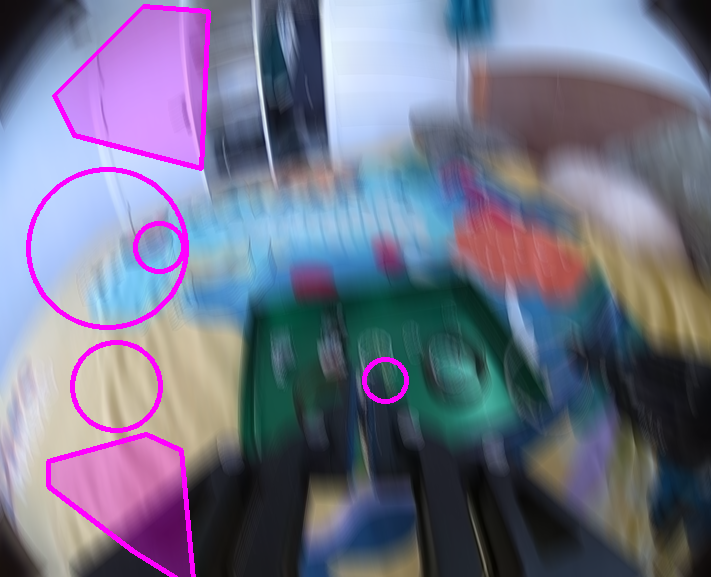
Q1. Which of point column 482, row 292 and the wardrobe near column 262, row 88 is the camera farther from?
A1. the wardrobe near column 262, row 88

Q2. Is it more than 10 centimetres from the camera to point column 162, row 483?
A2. yes

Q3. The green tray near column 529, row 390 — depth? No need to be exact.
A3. 25 centimetres

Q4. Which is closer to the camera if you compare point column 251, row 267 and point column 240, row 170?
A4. point column 251, row 267

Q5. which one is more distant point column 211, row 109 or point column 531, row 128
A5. point column 211, row 109

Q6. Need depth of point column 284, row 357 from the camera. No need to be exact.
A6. 29 centimetres

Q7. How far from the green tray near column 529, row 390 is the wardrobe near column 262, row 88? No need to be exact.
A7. 159 centimetres

